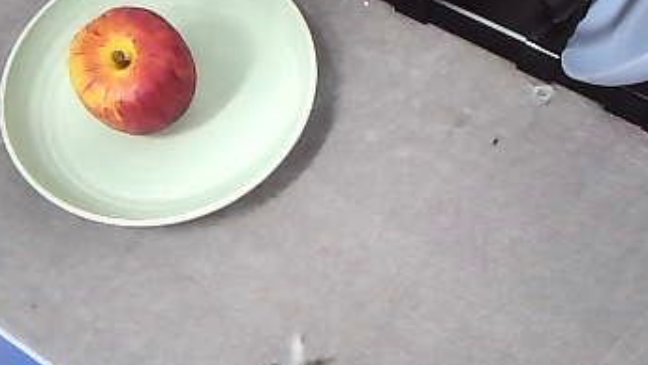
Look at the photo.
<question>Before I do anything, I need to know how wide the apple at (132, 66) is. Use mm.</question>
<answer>Something like 69 mm.</answer>
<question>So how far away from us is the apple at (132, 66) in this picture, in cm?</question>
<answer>Around 48.0 cm.</answer>
